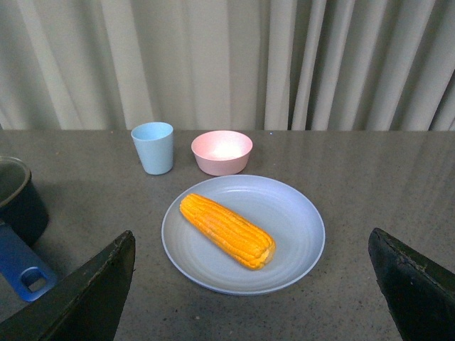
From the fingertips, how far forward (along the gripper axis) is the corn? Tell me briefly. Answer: About 18.4 centimetres.
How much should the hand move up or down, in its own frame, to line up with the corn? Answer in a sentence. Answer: Nudge it 18.0 centimetres down.
